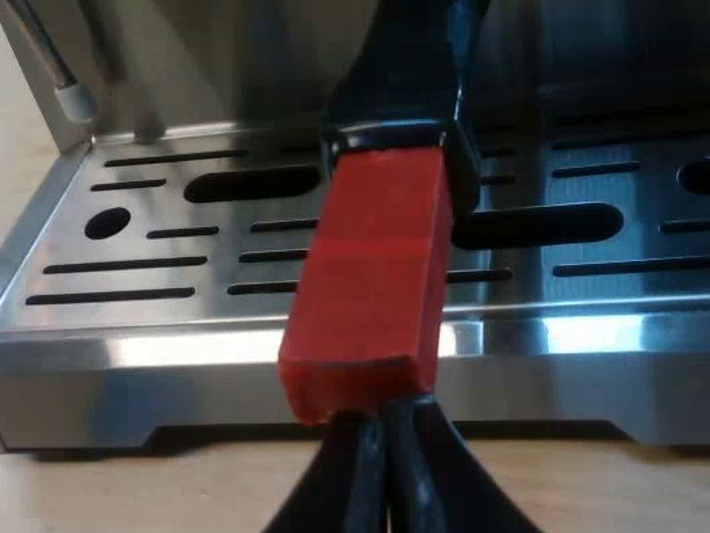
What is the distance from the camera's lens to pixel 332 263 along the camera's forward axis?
12.9 cm

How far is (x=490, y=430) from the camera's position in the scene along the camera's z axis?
285mm

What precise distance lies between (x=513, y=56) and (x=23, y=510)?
24.8 cm

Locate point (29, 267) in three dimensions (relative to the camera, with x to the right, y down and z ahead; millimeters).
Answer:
(-123, 0, 319)

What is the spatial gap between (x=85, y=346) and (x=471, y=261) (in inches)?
5.22

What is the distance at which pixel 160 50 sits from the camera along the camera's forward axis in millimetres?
337

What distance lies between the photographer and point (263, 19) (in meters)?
0.32

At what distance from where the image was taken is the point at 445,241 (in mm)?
141

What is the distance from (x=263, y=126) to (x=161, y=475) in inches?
5.77

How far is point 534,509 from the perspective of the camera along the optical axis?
0.26 m

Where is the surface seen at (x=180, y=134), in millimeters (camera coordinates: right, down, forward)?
(-75, -57, 361)

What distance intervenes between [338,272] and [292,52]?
0.22 meters

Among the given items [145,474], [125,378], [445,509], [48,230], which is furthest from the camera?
[48,230]

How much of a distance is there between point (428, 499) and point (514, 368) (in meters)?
0.16

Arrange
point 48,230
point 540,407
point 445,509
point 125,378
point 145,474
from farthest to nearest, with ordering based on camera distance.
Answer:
point 48,230 > point 145,474 > point 125,378 > point 540,407 > point 445,509

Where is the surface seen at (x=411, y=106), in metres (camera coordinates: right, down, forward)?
(0.010, -0.029, 0.148)

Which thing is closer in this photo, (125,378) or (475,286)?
(475,286)

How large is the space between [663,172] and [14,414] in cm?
23.9

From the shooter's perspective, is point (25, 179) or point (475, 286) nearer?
point (475, 286)

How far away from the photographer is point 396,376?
113mm

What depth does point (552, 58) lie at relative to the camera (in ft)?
1.02

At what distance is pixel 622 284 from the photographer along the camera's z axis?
9.55 inches

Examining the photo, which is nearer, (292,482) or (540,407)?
(540,407)
